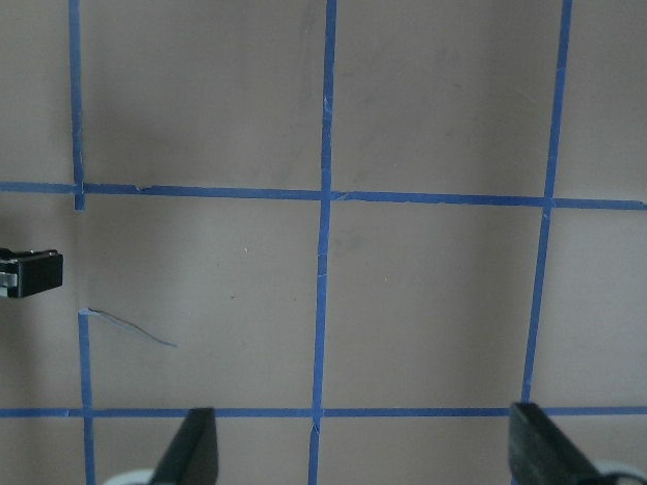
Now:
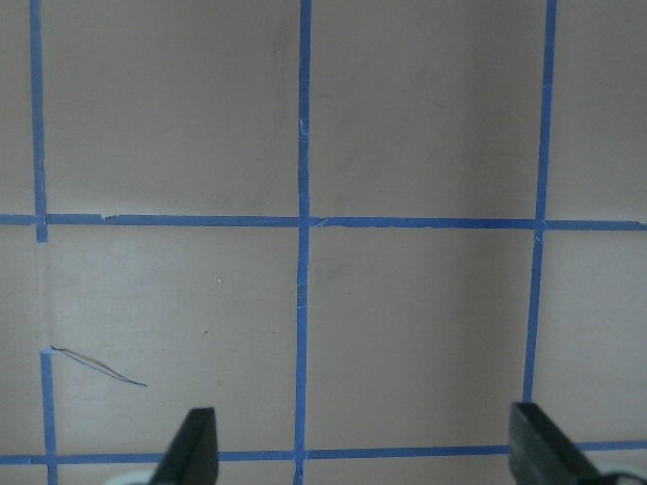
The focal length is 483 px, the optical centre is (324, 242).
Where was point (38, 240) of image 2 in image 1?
[77, 208]
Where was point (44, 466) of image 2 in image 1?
[80, 419]
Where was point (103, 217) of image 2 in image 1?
[137, 188]
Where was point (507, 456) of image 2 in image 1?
[509, 418]
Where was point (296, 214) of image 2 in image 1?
[318, 188]
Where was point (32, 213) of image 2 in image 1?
[71, 182]
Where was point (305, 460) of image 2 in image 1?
[322, 418]
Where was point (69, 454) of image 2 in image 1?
[103, 408]
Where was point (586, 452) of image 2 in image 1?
[583, 416]
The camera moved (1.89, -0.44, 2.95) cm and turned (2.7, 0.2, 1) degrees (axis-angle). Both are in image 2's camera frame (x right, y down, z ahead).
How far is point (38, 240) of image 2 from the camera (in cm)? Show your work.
In image 1: (77, 208)
Lens distortion: small
With the camera's turn undone = (77, 208) rotated by (-2.7, -0.2, -1) degrees = (75, 235)
Shift in x = 75 - 38 = 37 px
Pixels from centre = 75 - 324 = -249 px
Depth = (focal length · move right - pixels from centre · move ahead) / shift = (483 · 1.89 - (-249) · 2.95) / 37 = (912.87 - (-734.55)) / 37 = 1647.42 / 37 = 44.5 cm
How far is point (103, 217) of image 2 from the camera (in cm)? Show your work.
In image 1: (137, 188)
Lens distortion: small
With the camera's turn undone = (137, 188) rotated by (-2.7, -0.2, -1) degrees = (135, 214)
Shift in x = 135 - 103 = 32 px
Pixels from centre = 135 - 324 = -189 px
Depth = (focal length · move right - pixels from centre · move ahead) / shift = (483 · 1.89 - (-189) · 2.95) / 32 = (912.87 - (-557.55)) / 32 = 1470.42 / 32 = 46.0 cm
